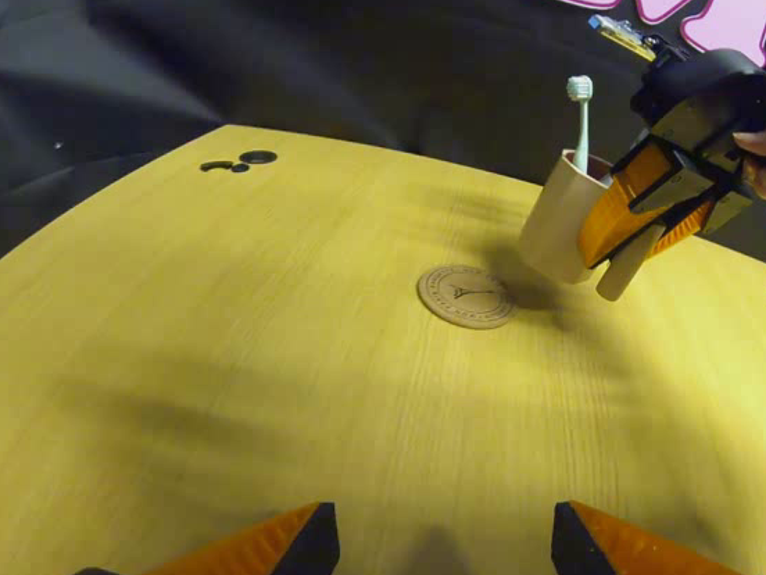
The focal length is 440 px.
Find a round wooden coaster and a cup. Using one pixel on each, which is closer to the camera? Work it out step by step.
Round wooden coaster: pixel (466, 297), depth ≈ 38.2 cm
Cup: pixel (555, 224), depth ≈ 34.3 cm
Comparison: 34.3 < 38.2
Closer: cup
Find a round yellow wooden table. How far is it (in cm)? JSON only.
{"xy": [231, 389], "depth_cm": 25.1}
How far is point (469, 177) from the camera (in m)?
0.610
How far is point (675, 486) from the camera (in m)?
0.263
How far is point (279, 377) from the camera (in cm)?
26.9
